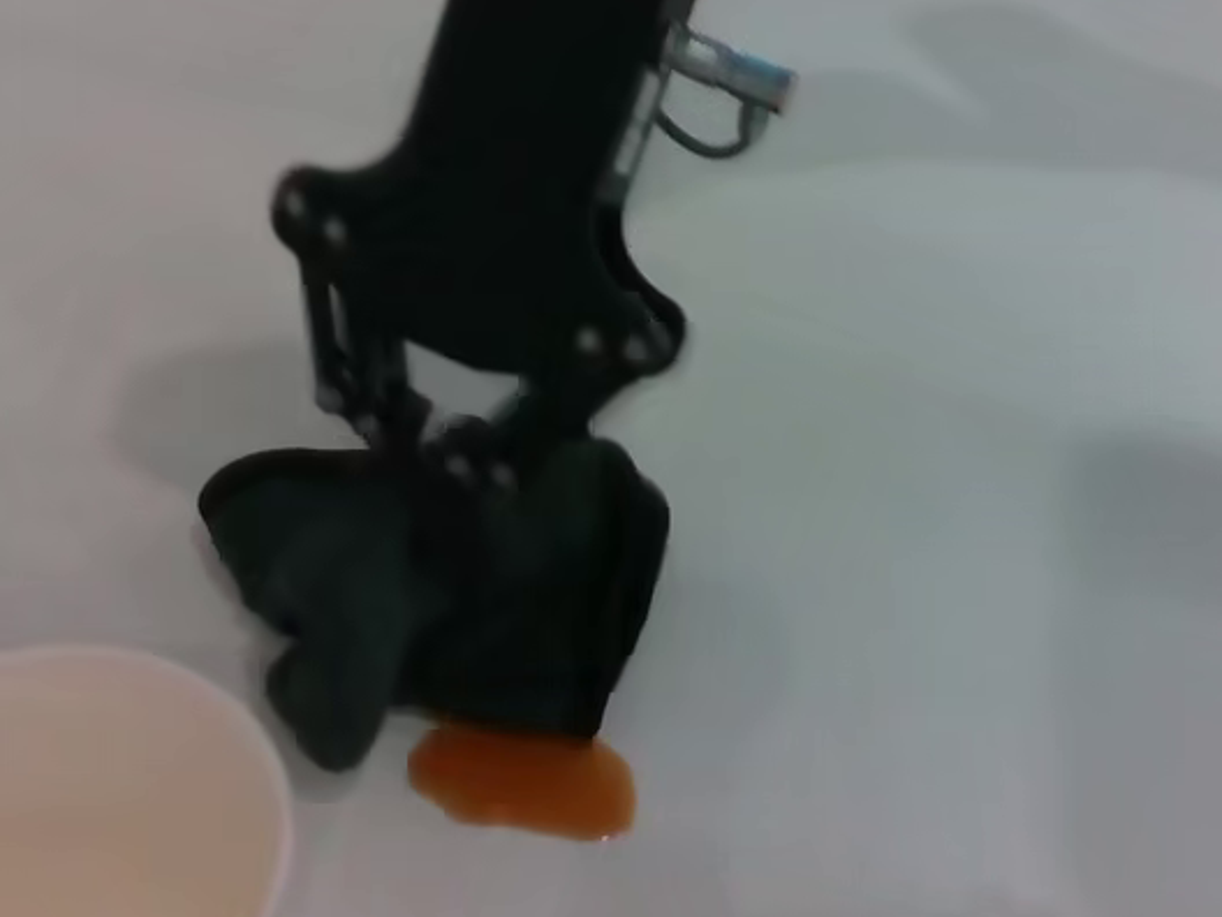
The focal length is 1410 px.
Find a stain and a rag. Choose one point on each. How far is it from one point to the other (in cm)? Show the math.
Stain: pixel (521, 781), depth ≈ 31.1 cm
Rag: pixel (443, 587), depth ≈ 30.4 cm
Difference across the image ≈ 4.6 cm
Depth difference = 31.1 − 30.4 = 0.7 cm
Total distance = √(difference across the image² + depth difference²) = √(4.6² + 0.7²) = 4.7 cm
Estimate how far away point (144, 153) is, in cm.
45.8
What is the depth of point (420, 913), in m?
0.286
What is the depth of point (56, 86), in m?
0.478
